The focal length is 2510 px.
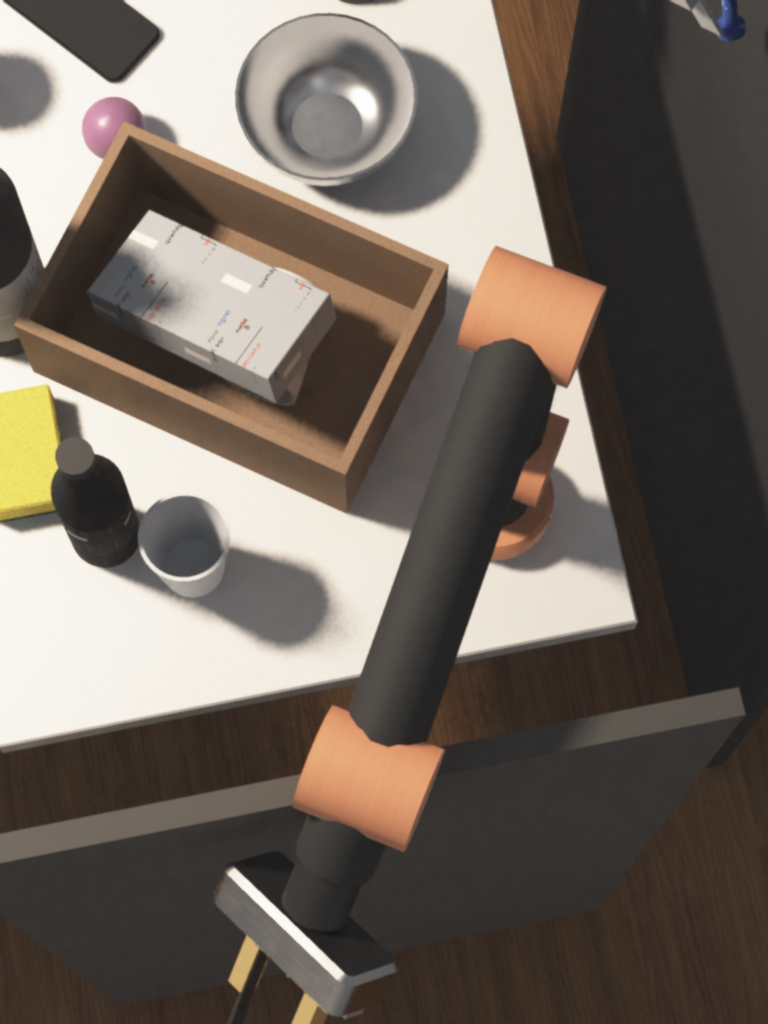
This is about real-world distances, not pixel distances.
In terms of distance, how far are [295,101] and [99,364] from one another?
34.3 cm

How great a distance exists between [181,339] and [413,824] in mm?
550

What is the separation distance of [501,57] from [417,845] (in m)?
0.710

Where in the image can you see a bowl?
(326, 98)

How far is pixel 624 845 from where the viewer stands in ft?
7.778

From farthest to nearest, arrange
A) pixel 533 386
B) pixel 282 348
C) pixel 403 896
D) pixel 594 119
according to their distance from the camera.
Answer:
pixel 594 119
pixel 403 896
pixel 282 348
pixel 533 386

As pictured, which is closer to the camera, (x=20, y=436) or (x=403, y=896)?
(x=20, y=436)

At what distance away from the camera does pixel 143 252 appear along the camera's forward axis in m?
2.097

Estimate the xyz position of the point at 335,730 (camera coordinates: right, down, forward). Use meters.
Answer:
(-0.032, 0.146, 1.679)

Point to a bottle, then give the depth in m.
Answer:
[94, 505], 1.973 m

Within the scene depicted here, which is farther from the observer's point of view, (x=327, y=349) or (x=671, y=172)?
(x=671, y=172)

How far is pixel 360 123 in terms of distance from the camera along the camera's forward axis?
2.230 meters

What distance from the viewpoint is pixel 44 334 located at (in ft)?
6.739

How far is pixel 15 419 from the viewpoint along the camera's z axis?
83.65 inches

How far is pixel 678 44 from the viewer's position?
2341mm

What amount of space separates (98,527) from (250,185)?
12.56 inches

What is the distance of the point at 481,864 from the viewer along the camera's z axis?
90.14 inches

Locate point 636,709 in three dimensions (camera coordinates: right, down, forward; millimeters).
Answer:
(177, 139, 1763)

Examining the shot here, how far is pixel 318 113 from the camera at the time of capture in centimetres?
223.3
